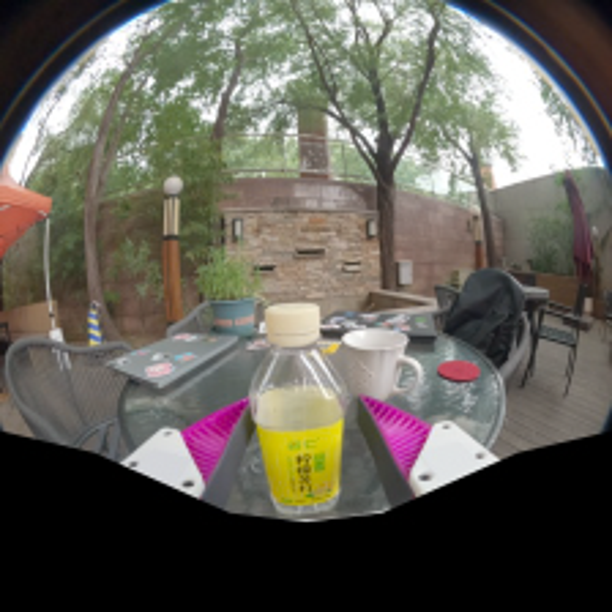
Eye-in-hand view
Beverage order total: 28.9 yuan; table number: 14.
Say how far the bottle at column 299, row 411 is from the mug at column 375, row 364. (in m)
About 0.224 m.
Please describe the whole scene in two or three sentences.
The photo shows an outdoor patio with a round glass table holding a bottle with a yellow label, a white mug, a sticker-covered laptop and a potted plant. Chairs surround the table, and a dark backpack rests on one of them at the right. Behind them are trees and a wall with a stone-faced section.
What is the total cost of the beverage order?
The beverage order costs 28.9 yuan in total.
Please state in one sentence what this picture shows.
The picture shows a bottle with a yellow label between two magenta and white gripper fingers, in front of a glass table on an outdoor patio.
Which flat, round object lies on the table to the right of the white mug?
A red disc resembling a coaster.
